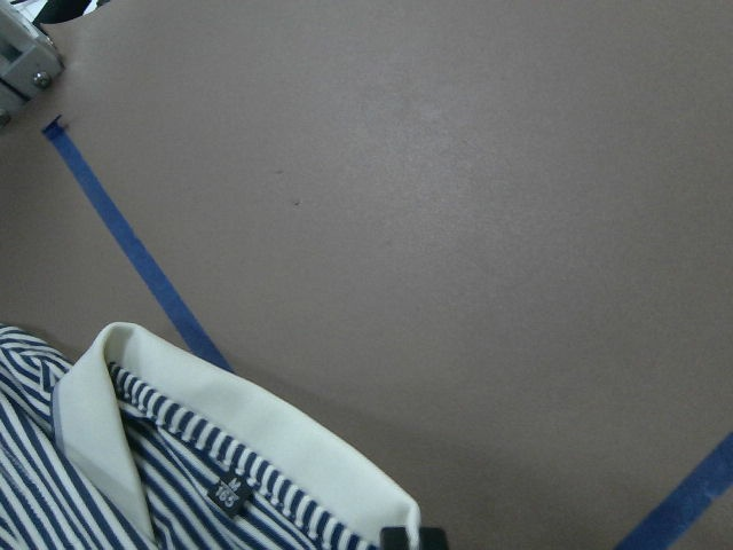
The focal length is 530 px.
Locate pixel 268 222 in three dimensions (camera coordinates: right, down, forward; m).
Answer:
(-0.046, -0.023, 0.246)

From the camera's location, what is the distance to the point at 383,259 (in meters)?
0.223

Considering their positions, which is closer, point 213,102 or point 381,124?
point 381,124

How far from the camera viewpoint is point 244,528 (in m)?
0.192

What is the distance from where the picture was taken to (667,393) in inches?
6.96

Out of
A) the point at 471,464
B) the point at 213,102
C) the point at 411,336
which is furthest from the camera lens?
the point at 213,102

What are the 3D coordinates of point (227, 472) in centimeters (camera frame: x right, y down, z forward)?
(-5.3, 7.5, 19.8)

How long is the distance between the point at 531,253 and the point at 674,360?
0.061m

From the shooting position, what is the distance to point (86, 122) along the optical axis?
0.305 m

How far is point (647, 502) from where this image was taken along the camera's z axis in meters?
0.168

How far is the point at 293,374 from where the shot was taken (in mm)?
216

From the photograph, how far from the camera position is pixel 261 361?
0.222 meters

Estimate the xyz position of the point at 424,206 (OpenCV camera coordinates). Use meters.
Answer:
(0.024, -0.028, 0.226)

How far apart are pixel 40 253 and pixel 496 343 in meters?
0.238

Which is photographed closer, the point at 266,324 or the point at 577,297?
the point at 577,297

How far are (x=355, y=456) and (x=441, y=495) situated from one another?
36 mm

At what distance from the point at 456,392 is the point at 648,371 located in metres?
0.066

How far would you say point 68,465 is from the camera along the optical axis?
21.0cm

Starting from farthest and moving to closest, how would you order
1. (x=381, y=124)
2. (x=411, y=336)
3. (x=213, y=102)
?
(x=213, y=102)
(x=381, y=124)
(x=411, y=336)

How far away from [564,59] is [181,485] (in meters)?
0.238

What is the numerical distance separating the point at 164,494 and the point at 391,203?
14.8cm

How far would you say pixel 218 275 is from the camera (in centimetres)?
24.3
